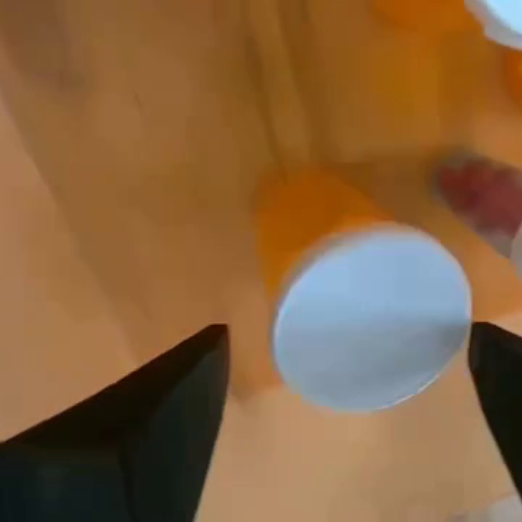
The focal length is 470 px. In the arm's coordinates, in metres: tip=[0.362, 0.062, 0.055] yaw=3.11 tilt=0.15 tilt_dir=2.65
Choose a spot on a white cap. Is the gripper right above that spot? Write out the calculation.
White cap: at (371, 312)
Spot straight below the gripper: (357, 339)
Offset right in the image ≈ 0.000 m
Offset up in the image ≈ 0.014 m
Image right, in the arm's axes = (cos(yaw), sin(yaw)) = (cos(3.11), sin(3.11)) = (-1.000, 0.032)
Image up, in the arm's axes = (-sin(yaw), cos(yaw)) = (-0.032, -1.000)
Move = offset right × image right + offset up × image up = 0.000 × (-1.000, 0.032) + 0.014 × (-0.032, -1.000) = (0.000, -0.014) m
New position = tip + move = (0.362, 0.062) + (0.000, -0.014) = (0.362, 0.048) m
Length of the move = √(0.000² + (-0.014)²) = 0.014 m
Lined up (within 0.02 m)? 0.014 < 0.02, so yes
